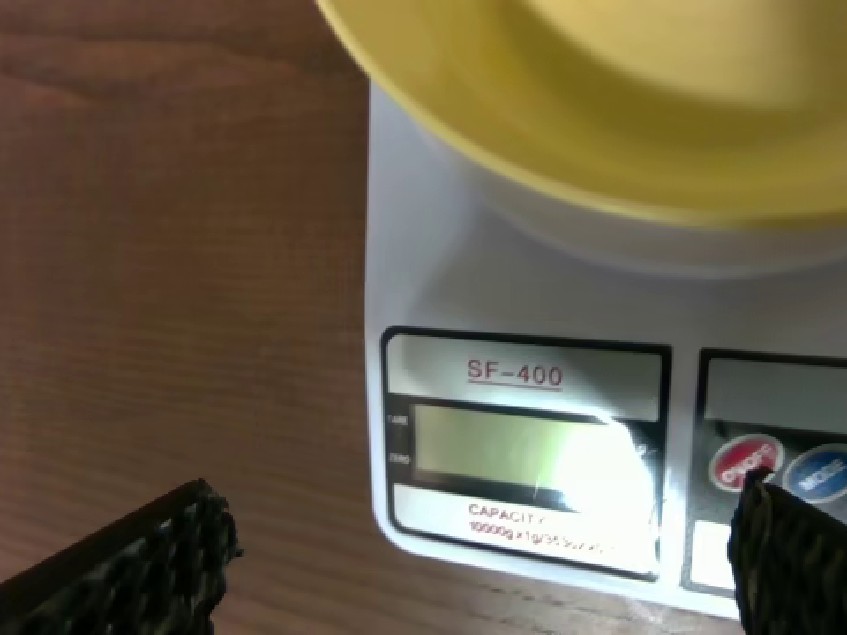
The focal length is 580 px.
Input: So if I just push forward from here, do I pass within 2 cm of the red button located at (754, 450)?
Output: no
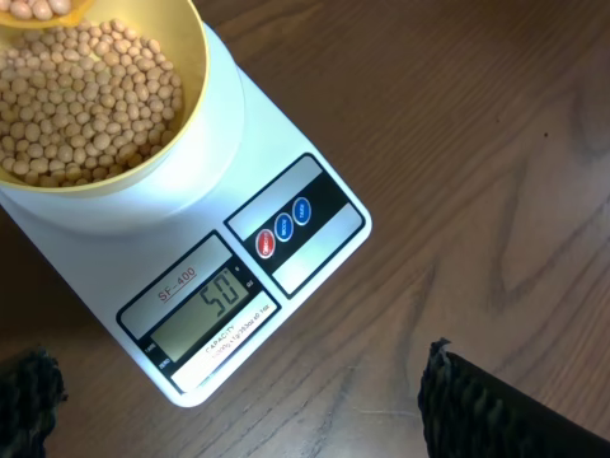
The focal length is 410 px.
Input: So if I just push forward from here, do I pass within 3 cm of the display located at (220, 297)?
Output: no
